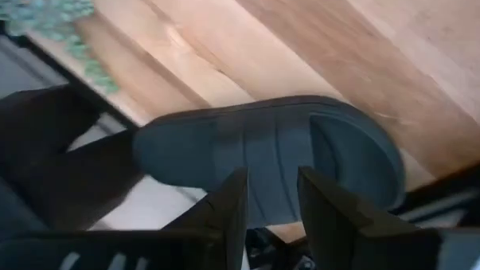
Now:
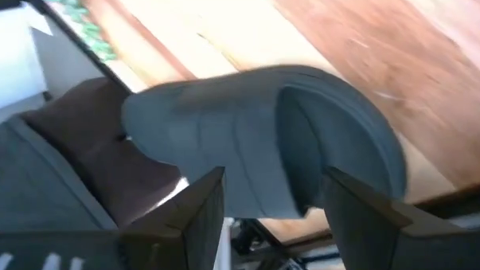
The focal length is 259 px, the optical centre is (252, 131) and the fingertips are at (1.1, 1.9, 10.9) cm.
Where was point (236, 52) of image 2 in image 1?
[251, 83]
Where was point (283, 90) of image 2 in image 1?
[310, 118]
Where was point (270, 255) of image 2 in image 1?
[279, 256]
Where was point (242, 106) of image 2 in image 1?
[281, 133]
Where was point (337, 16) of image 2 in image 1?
[346, 59]
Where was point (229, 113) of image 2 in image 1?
[271, 140]
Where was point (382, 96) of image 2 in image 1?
[382, 116]
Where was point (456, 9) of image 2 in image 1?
[434, 58]
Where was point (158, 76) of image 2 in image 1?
[166, 105]
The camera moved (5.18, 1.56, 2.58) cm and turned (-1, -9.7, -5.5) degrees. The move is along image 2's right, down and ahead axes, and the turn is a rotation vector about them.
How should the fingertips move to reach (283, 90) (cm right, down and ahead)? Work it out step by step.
In image 1: (310, 118)
Lens distortion: small
With the camera's turn undone = (310, 118) rotated by (1, 9.7, 5.5) degrees = (360, 121)
Parallax in x = 360 − 283 = 77 px
Pixels from centre = 360 − 252 = 108 px
Depth = (focal length × move right − pixels from centre × move ahead) ÷ parallax = (259 × 5.18 − 108 × 2.58) ÷ 77 = (1341.62 − 278.64) ÷ 77 = 1062.98 ÷ 77 = 13.8 cm
Right of the camera = (x − centre x) × depth ÷ focal length = (283 − 252) × 13.8 ÷ 259 = 1.7 cm
Down from the camera = (y − centre y) × depth ÷ focal length = (90 − 131) × 13.8 ÷ 259 = -2.2 cm
Offset = (right, down, depth) − fingertips = (1.7, -2.2, 13.8) − (1.1, 1.9, 10.9) = (0.6, -4.1, 2.9) cm
Between the fingers? no
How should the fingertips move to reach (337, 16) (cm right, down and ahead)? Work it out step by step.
In image 1: (346, 59)
Lens distortion: small
With the camera's turn undone = (346, 59) rotated by (1, 9.7, 5.5) degrees = (408, 60)
Parallax in x = 408 − 337 = 71 px
Pixels from centre = 408 − 252 = 156 px
Depth = (focal length × move right − pixels from centre × move ahead) ÷ parallax = (259 × 5.18 − 156 × 2.58) ÷ 71 = (1341.62 − 402.48) ÷ 71 = 939.14 ÷ 71 = 13.2 cm
Right of the camera = (x − centre x) × depth ÷ focal length = (337 − 252) × 13.2 ÷ 259 = 4.3 cm
Down from the camera = (y − centre y) × depth ÷ focal length = (16 − 131) × 13.2 ÷ 259 = -5.9 cm
Offset = (right, down, depth) − fingertips = (4.3, -5.9, 13.2) − (1.1, 1.9, 10.9) = (3.2, -7.8, 2.3) cm
Between the fingers? no
